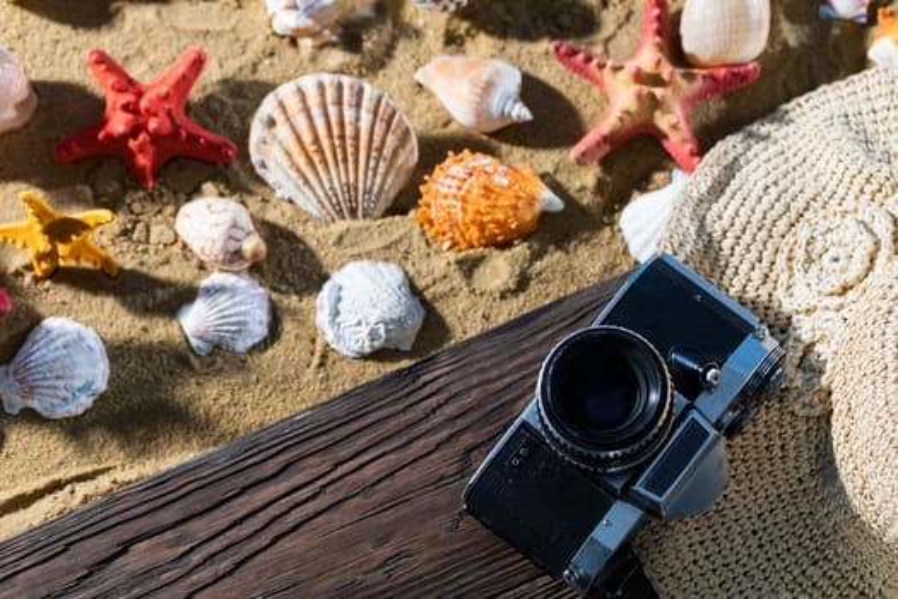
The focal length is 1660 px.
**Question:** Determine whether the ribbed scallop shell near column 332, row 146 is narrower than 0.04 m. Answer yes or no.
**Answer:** No

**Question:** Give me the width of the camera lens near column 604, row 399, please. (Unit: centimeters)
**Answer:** Approx. 5.5 cm

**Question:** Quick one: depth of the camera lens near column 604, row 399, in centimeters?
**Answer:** Approx. 63.9 cm

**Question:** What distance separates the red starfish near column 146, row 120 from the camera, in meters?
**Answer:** Approx. 0.809 m

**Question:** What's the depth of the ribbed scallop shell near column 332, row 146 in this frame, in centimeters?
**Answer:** Approx. 84.1 cm

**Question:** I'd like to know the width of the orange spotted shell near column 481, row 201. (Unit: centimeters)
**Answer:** Approx. 4.6 cm

